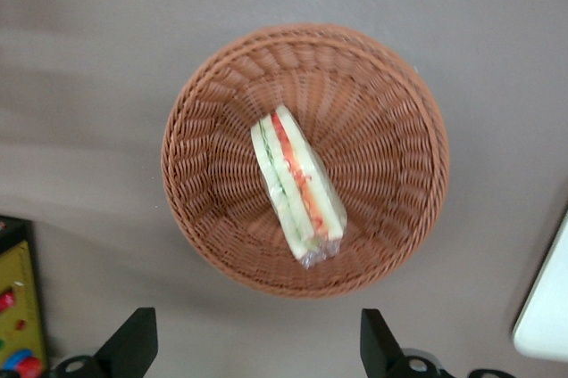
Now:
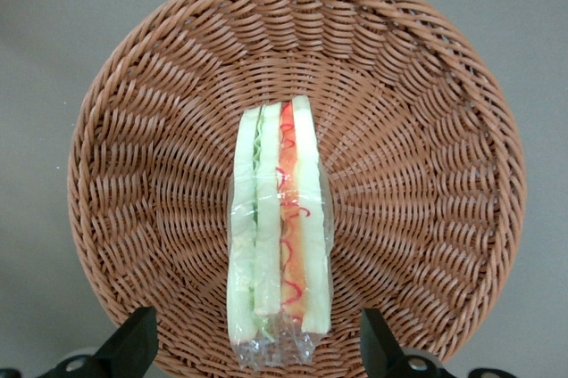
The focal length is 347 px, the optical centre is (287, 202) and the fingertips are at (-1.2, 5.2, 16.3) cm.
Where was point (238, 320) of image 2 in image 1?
[296, 247]
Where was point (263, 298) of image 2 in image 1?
[303, 231]
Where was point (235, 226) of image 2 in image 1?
[275, 201]
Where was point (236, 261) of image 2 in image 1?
[283, 219]
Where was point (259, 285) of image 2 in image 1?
[299, 226]
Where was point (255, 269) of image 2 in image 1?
[294, 219]
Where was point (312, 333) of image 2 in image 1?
[334, 239]
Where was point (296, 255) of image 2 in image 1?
[312, 203]
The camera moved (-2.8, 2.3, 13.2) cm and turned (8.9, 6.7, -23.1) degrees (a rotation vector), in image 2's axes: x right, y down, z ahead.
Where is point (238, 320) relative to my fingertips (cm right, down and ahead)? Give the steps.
Same point in image 1: (296, 247)
Lens distortion: small
Without the rotation = (296, 247) rotated by (-8.9, -6.7, 23.1) degrees = (226, 294)
Disparity in y = 294 - 320 = -26 px
Pixels from centre = 294 - 202 = 92 px
Depth = (focal length × move down - pixels from centre × move ahead) / disparity = (347 × 2.3 - 92 × 13.2) / (-26) = (798.1 - 1214.4) / (-26) = -416.3 / (-26) = 16.0 cm
Right of the camera = (x - centre x) × depth / focal length = (238 - 287) × 16.0 / 347 = -2.3 cm
Down from the camera = (y - centre y) × depth / focal length = (320 - 202) × 16.0 / 347 = 5.4 cm
From the fingertips = (right, down, depth) - fingertips = (-2.3, 5.4, 16.0) - (-1.2, 5.2, 16.3) = (-1.1, 0.2, -0.3) cm
Between the fingers? yes
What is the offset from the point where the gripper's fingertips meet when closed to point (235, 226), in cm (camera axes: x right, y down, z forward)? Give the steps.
Same point in image 1: (275, 201)
Lens distortion: small
Without the rotation = (275, 201) rotated by (-8.9, -6.7, 23.1) degrees = (225, 241)
Disparity in y = 241 - 226 = 15 px
Pixels from centre = 241 - 202 = 39 px
Depth = (focal length × move down - pixels from centre × move ahead) / disparity = (347 × 2.3 - 39 × 13.2) / 15 = (798.1 - 514.8) / 15 = 283.3 / 15 = 18.9 cm
Right of the camera = (x - centre x) × depth / focal length = (235 - 287) × 18.9 / 347 = -2.8 cm
Down from the camera = (y - centre y) × depth / focal length = (226 - 202) × 18.9 / 347 = 1.3 cm
From the fingertips = (right, down, depth) - fingertips = (-2.8, 1.3, 18.9) - (-1.2, 5.2, 16.3) = (-1.6, -3.9, 2.6) cm
Between the fingers? no
